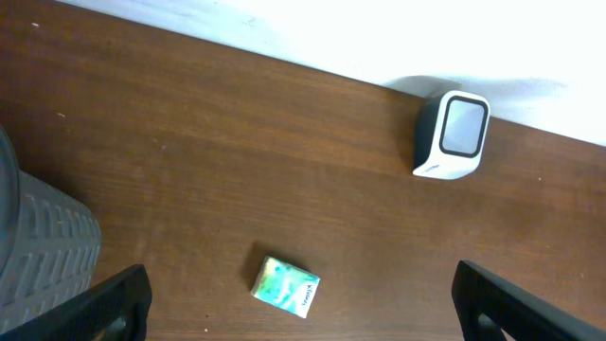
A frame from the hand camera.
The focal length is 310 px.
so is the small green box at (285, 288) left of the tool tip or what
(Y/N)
Y
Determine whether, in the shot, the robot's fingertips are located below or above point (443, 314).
above
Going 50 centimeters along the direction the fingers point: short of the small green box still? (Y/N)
N
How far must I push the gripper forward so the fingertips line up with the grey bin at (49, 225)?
about 11.0 centimeters
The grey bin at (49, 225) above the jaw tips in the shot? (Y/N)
Y
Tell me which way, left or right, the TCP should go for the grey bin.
left
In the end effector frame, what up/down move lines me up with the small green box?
down by 23.1 centimeters
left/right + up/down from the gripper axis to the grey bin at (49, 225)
left by 18.4 centimeters; down by 6.1 centimeters
